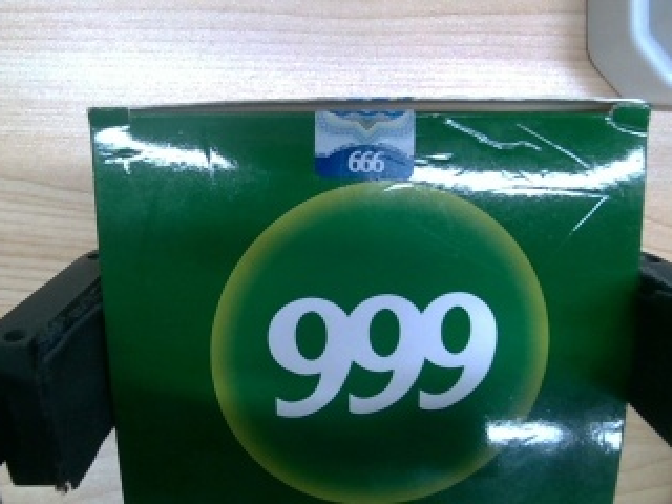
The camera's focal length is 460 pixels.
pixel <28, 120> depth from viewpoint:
13.0 centimetres.
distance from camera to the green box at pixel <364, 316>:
7.1 centimetres.
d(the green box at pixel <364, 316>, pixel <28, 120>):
12.3 centimetres.
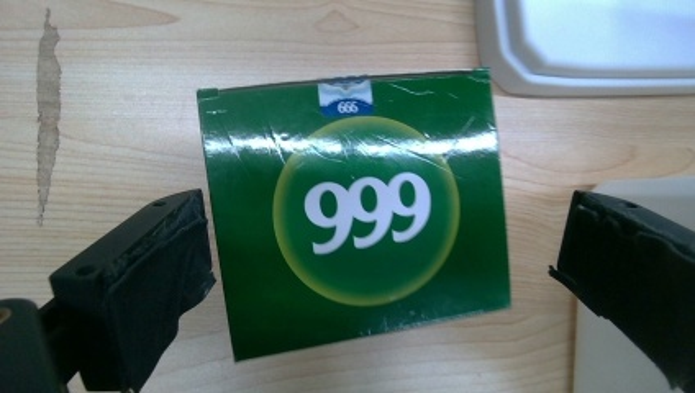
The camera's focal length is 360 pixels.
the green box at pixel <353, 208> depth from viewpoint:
10.0 centimetres.
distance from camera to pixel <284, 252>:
9.8 centimetres.
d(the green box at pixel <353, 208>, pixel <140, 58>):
13.2 centimetres.
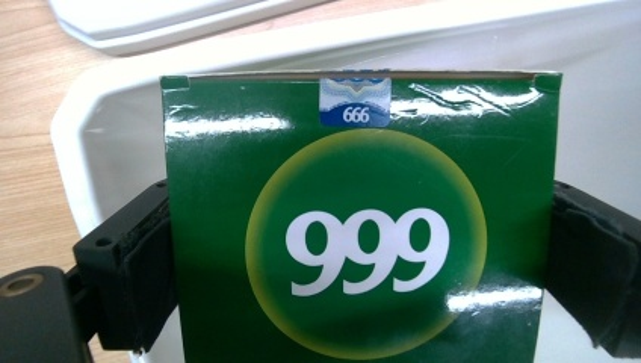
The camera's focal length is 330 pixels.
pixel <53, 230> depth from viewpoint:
22.3 centimetres.
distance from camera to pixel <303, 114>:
6.7 centimetres.
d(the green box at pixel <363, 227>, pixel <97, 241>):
5.3 centimetres.
